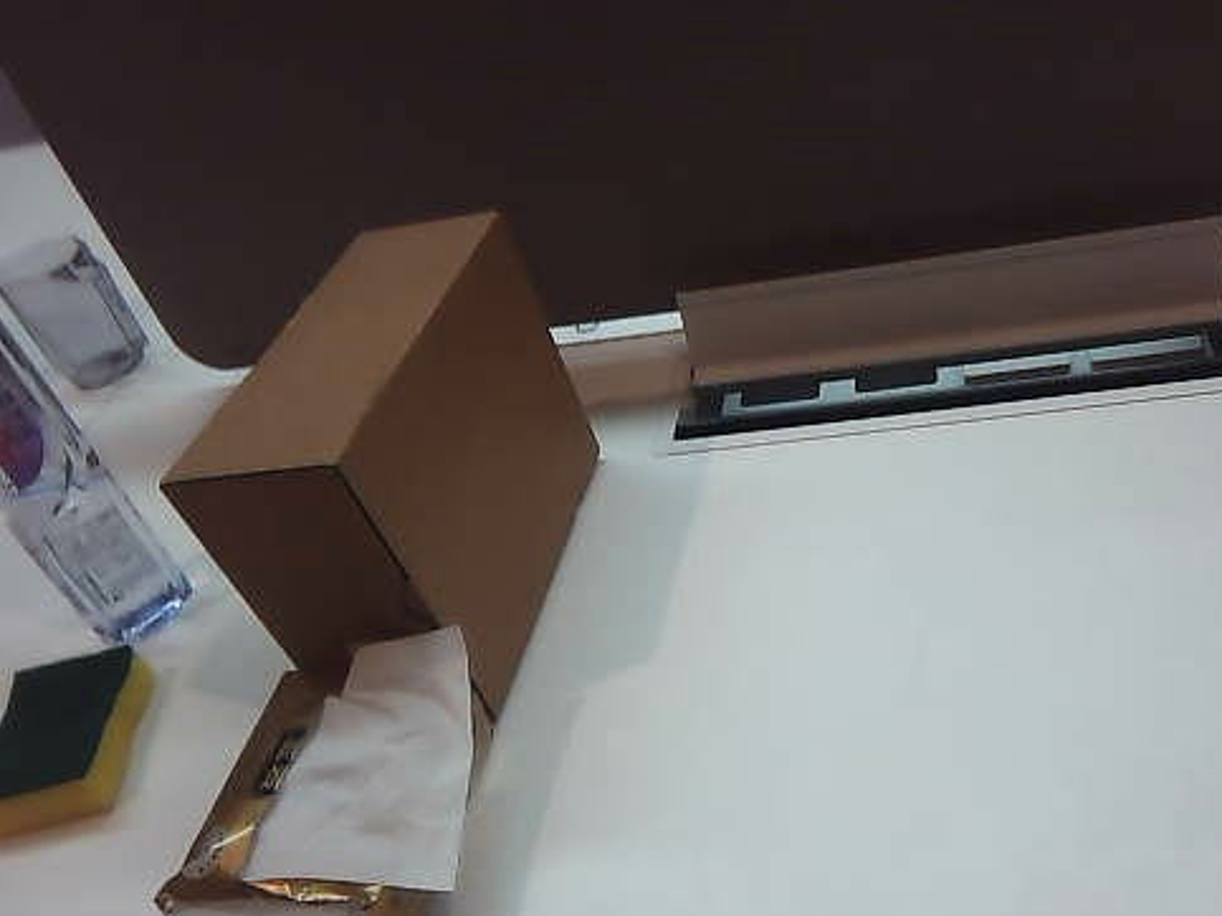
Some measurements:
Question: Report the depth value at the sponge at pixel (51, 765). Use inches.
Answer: 24.2in

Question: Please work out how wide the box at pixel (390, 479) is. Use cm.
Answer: 18.9cm

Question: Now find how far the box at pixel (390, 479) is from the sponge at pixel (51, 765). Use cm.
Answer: 26.5cm

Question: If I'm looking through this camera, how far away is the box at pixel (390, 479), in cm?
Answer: 53.2cm

